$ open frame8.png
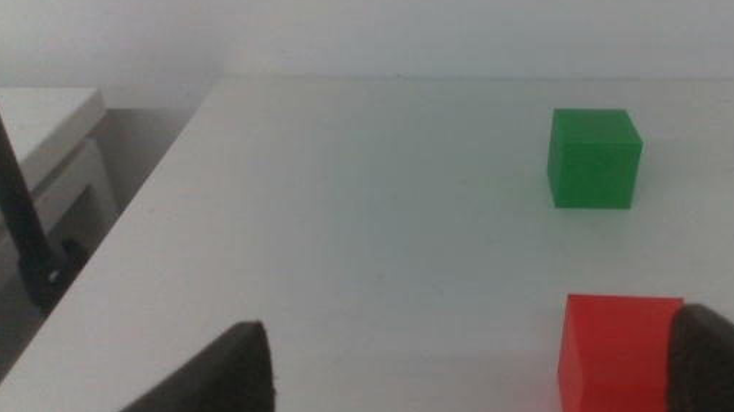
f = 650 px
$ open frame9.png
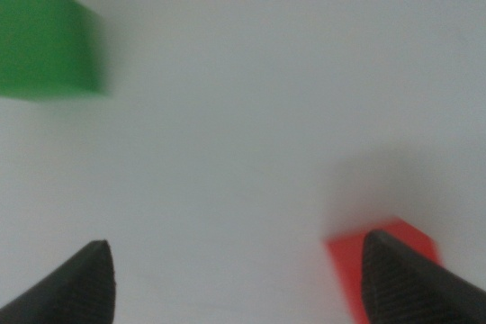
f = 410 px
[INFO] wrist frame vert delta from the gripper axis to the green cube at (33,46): up: 5 centimeters
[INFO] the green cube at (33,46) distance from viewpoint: 20 centimeters
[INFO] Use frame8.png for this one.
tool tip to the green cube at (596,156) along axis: 31 centimeters
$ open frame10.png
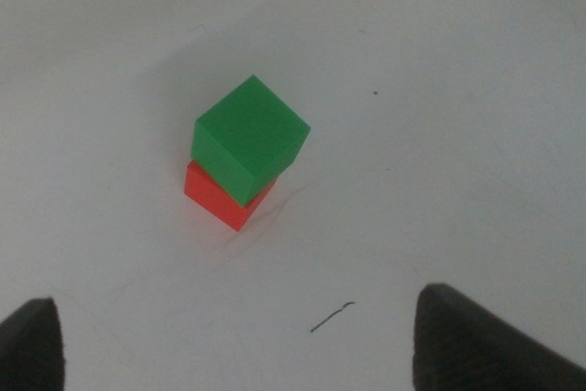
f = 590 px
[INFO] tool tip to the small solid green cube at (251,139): 23 centimeters
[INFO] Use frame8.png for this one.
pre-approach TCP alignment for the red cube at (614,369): right: 6 centimeters / down: 8 centimeters
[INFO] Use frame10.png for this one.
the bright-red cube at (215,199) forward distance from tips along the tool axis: 28 centimeters
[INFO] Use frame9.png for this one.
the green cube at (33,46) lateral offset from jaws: left: 10 centimeters
